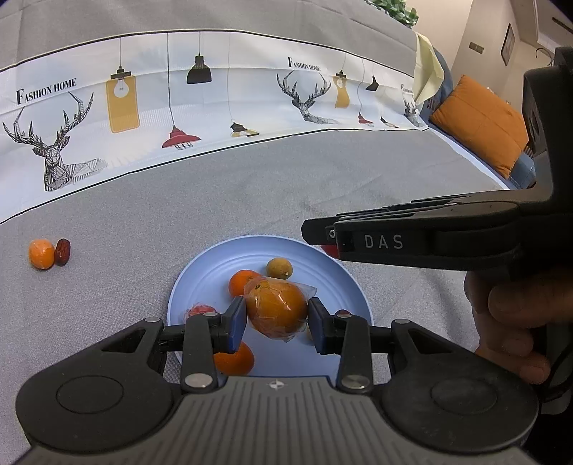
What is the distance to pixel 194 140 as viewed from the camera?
48.0 centimetres

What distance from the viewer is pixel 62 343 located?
18.0cm

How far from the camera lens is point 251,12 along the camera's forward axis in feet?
1.435

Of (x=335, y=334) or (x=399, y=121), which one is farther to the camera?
(x=399, y=121)

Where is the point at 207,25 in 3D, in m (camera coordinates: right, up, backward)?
(-0.149, 0.444, -0.407)

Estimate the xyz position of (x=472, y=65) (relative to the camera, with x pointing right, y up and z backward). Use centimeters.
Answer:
(137.4, 123.8, -121.0)

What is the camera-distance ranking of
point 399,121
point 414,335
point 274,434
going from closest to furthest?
point 274,434
point 414,335
point 399,121

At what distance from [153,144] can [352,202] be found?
0.377m

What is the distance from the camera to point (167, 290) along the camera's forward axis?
25.7 centimetres

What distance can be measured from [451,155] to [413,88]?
375 millimetres

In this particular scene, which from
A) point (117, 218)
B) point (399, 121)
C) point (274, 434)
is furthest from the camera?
point (399, 121)

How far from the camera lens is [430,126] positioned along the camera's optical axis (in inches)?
44.83

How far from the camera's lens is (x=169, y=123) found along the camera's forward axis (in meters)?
0.466

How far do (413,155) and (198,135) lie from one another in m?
0.589

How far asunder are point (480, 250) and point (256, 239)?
0.819 feet

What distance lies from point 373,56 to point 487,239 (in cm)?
93.5

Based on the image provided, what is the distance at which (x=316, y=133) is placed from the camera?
612mm

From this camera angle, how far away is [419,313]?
29.4cm

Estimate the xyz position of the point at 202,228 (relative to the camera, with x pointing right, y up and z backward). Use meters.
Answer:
(-0.097, 0.013, -0.328)

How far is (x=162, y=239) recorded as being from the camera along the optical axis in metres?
0.303

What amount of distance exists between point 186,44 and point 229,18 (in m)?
0.115

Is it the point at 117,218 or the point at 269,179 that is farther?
the point at 269,179
